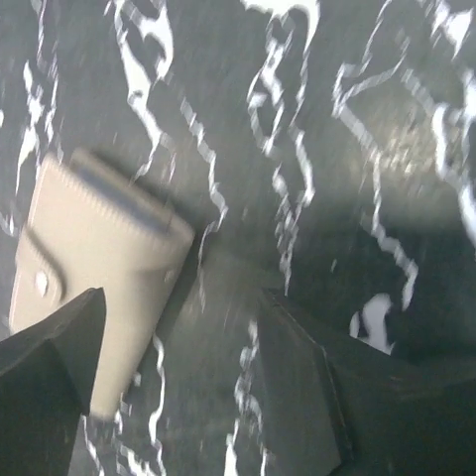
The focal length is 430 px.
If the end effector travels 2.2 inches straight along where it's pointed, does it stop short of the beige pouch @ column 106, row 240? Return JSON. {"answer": false}
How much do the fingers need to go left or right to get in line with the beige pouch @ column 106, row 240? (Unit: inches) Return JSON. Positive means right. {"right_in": -1}
